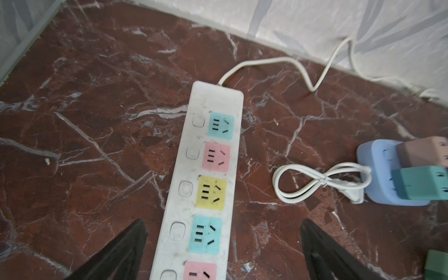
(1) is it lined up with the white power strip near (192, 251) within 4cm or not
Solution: No
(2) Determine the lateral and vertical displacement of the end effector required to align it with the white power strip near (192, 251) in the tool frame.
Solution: 3.2cm left, 9.0cm down
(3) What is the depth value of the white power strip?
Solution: 17.0cm
